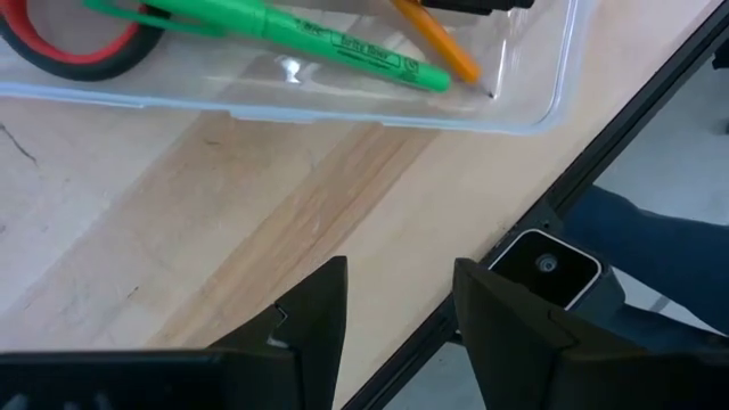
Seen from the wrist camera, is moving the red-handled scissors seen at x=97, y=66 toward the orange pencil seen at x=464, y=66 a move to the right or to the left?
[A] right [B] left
[A]
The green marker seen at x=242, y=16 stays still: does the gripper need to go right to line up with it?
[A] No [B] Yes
[A]
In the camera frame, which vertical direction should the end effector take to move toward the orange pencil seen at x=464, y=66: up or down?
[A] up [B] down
[A]
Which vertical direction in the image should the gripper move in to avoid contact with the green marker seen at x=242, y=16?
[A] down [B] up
[A]
